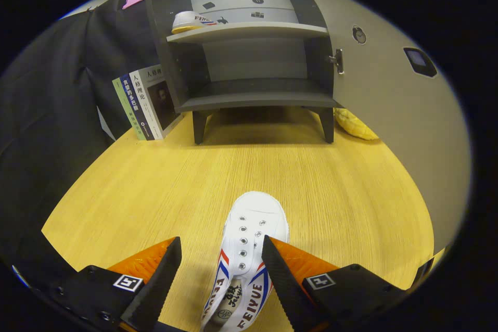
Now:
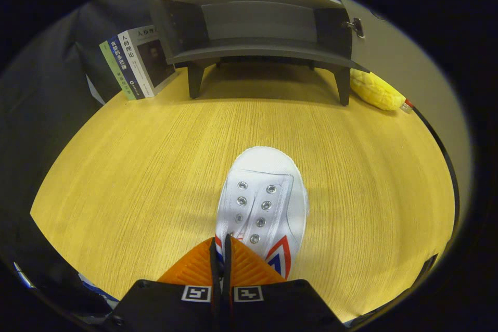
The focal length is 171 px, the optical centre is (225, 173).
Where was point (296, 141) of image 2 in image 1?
[283, 182]
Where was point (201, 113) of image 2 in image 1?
[205, 159]
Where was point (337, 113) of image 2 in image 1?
[322, 151]
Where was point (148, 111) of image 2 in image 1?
[158, 153]
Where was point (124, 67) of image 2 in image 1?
[136, 108]
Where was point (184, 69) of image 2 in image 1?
[189, 113]
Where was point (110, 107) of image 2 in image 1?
[122, 144]
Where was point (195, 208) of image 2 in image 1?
[200, 238]
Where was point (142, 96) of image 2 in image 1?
[152, 138]
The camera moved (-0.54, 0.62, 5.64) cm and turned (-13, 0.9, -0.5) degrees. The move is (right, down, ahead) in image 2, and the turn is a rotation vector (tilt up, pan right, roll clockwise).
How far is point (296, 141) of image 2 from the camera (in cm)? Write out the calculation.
Match in image 1: (283, 182)
Lens distortion: too large to triangulate
Estimated depth ≈ 22.2 cm
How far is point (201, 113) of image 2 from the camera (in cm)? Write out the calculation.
Match in image 1: (205, 159)
Lens distortion: too large to triangulate
Estimated depth ≈ 28.9 cm
